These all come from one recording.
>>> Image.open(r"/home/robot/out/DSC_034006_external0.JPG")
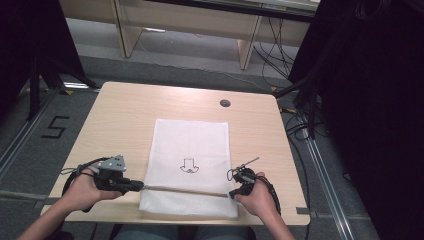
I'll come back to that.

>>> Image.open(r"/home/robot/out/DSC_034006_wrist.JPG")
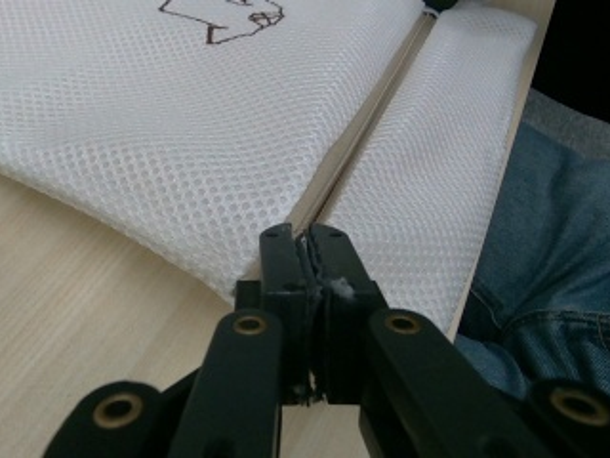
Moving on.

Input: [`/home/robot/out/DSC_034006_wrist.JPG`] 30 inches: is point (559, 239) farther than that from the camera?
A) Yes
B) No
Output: B
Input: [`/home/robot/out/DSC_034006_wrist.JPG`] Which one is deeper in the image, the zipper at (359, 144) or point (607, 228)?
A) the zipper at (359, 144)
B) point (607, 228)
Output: B
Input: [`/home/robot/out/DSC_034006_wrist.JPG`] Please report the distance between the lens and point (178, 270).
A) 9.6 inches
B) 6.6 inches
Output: B
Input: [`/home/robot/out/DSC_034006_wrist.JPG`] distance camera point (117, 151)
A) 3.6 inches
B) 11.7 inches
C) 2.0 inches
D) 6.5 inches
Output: D
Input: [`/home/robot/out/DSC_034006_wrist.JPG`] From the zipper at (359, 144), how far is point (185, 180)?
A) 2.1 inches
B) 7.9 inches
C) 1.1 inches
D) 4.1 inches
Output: D
